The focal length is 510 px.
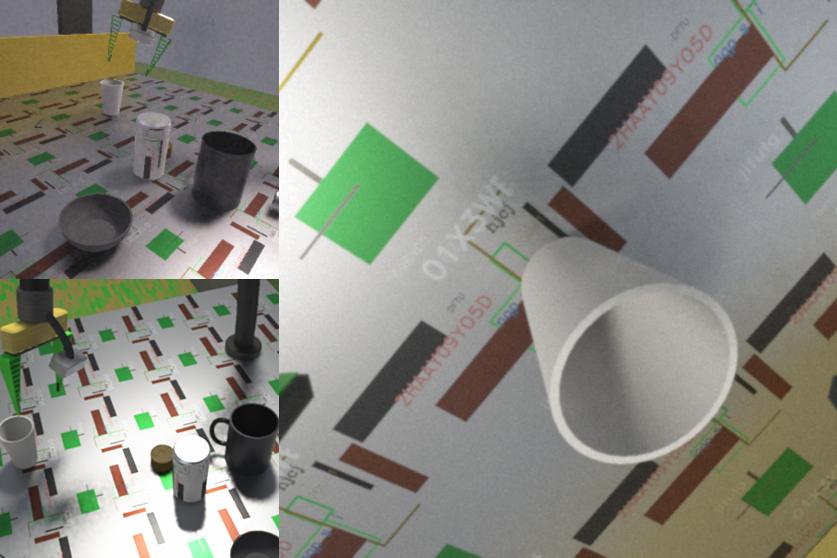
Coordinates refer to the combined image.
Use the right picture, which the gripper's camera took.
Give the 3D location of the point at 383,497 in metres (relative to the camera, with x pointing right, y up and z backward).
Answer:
(-0.092, -0.115, -0.272)

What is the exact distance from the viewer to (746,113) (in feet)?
0.83

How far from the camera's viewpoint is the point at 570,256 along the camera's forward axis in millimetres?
216

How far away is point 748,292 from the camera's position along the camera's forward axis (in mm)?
293

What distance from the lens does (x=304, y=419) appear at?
0.25 m

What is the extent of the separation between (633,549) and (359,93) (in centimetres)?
31.5

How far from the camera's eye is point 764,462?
34.7 cm

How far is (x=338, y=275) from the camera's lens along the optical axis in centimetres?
22.8

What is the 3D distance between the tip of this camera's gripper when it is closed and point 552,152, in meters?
0.15

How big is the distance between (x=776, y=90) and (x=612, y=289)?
0.528 ft

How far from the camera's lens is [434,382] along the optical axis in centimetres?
25.8

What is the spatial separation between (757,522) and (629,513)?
0.11m

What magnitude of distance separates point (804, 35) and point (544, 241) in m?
0.16

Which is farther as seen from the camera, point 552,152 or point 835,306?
point 835,306

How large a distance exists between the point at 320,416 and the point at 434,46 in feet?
0.58

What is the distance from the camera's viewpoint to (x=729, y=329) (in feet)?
0.58

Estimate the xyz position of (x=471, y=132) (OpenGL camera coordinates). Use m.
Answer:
(-0.037, 0.063, -0.222)

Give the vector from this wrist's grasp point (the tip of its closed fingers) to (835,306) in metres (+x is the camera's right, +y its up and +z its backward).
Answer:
(0.171, 0.005, -0.211)

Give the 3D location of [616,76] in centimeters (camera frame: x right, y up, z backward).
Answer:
(2.7, 9.2, -23.1)

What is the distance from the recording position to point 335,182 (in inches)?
8.44

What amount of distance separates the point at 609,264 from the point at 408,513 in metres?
0.19
